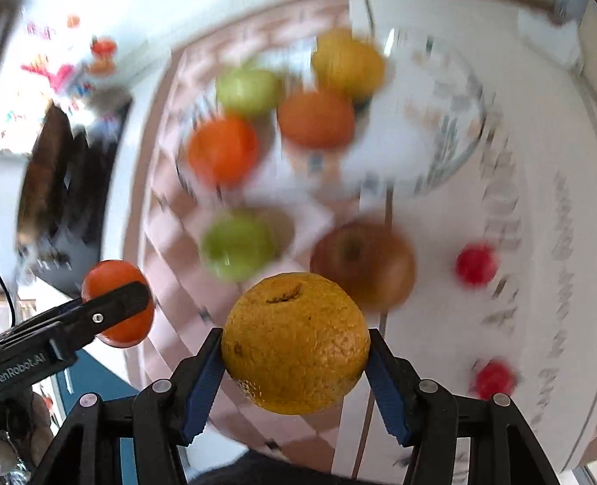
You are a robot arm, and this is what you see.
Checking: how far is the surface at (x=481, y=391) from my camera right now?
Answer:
12.9 cm.
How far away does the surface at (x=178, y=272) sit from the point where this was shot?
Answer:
27.2 cm.
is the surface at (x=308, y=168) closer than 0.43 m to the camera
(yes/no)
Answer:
Yes.
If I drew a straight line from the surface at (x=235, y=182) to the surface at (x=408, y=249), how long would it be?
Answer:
15.1 cm.
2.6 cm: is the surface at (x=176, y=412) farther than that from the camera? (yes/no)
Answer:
Yes.
